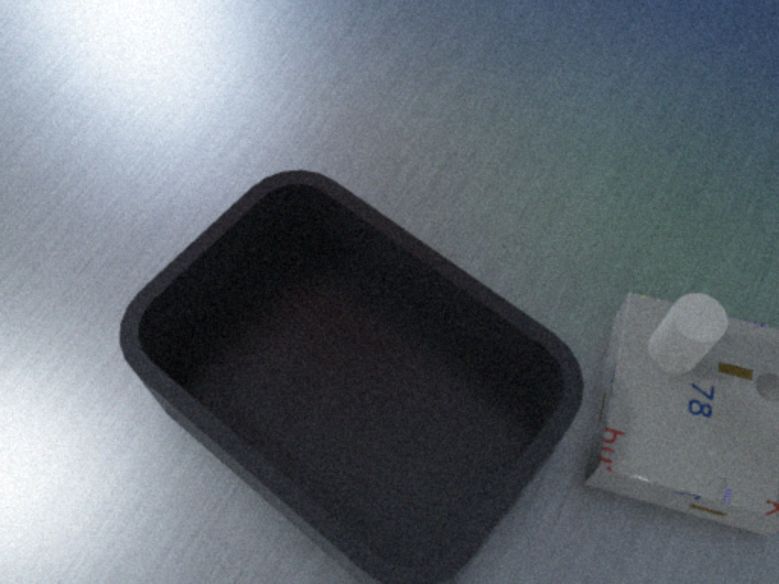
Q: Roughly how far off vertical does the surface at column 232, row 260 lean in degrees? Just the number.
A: 0
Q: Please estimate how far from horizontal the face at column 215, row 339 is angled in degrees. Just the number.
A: 0
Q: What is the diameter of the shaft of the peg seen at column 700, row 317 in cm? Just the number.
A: 2.2
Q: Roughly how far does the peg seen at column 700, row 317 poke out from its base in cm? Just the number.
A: 3.4
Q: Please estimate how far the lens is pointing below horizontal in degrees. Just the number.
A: 63
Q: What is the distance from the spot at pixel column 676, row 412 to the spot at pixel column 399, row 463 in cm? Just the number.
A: 12.2
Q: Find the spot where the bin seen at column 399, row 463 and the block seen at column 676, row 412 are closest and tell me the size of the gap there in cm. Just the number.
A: 1.5
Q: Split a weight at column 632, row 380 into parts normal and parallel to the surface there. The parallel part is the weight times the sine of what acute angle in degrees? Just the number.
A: 0
